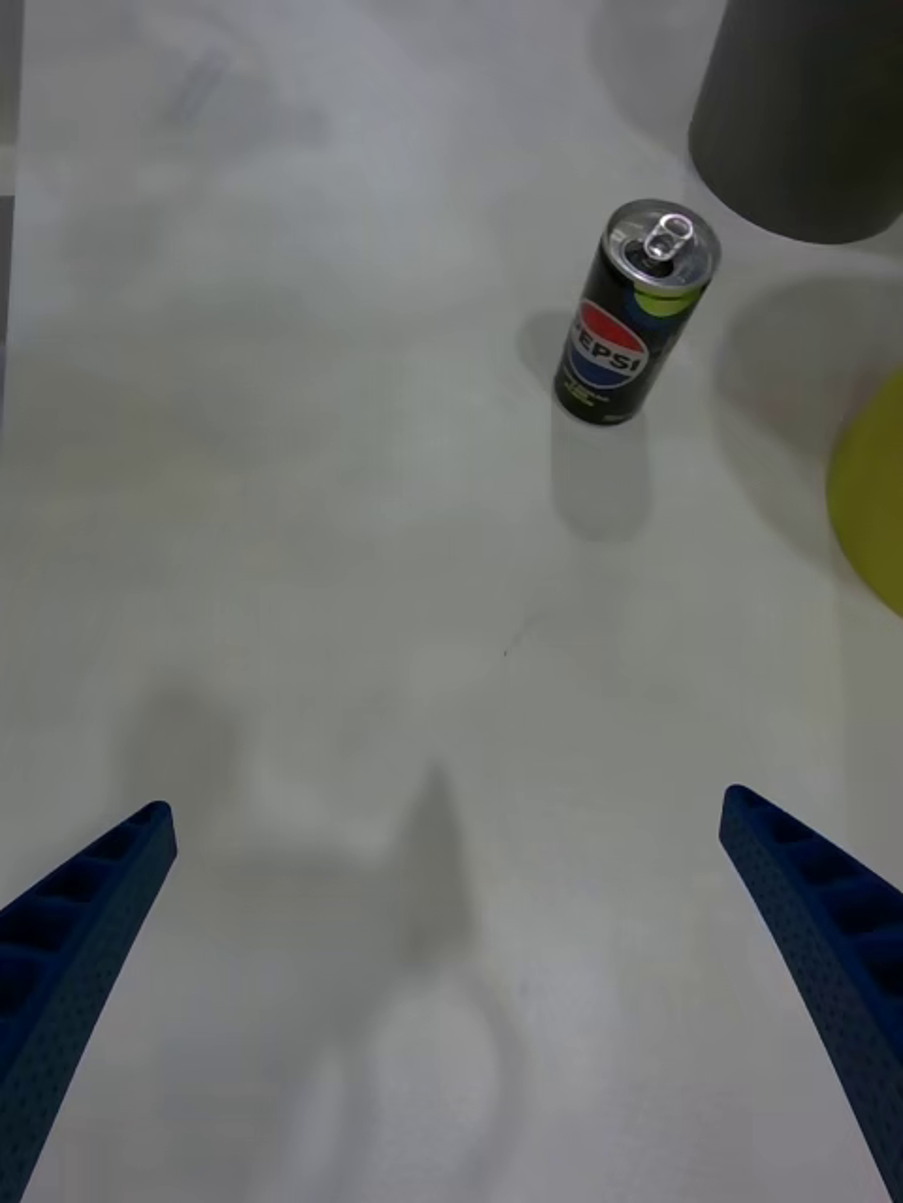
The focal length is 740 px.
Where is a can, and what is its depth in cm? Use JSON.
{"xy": [648, 273], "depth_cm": 31.1}
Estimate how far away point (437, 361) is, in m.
0.405
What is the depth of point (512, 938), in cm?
30.5
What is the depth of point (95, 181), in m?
0.423
